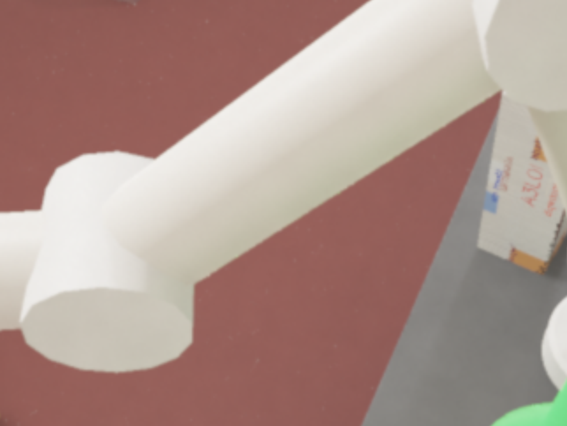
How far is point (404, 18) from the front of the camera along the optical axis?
0.260 metres

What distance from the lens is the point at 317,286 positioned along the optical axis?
1.620 meters

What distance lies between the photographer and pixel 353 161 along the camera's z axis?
285mm

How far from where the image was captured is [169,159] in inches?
12.51

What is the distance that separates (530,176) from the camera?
1.657 feet

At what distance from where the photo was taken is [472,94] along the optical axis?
0.267 m

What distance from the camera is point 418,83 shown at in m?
0.261

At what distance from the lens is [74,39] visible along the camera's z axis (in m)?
2.377
